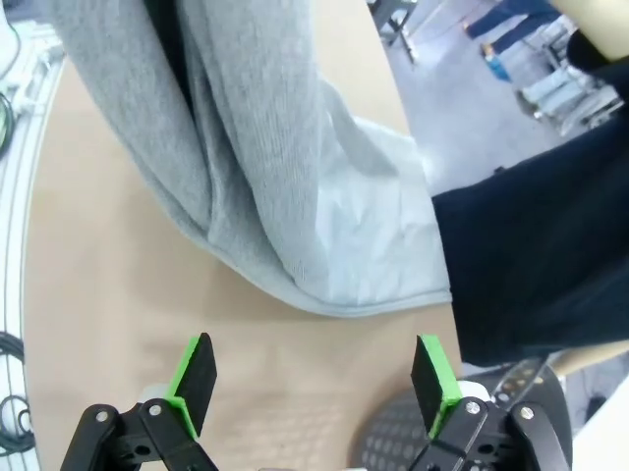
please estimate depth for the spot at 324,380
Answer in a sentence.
It's about 0.416 metres away.
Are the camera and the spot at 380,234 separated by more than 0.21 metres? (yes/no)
Yes
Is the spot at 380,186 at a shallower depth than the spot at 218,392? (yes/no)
No
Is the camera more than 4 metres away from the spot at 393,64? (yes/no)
No
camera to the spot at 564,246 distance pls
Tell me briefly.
Close to 0.384 metres.
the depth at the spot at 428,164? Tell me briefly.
Close to 1.898 metres.
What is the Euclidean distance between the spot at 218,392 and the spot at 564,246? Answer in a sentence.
The distance is about 0.462 metres.
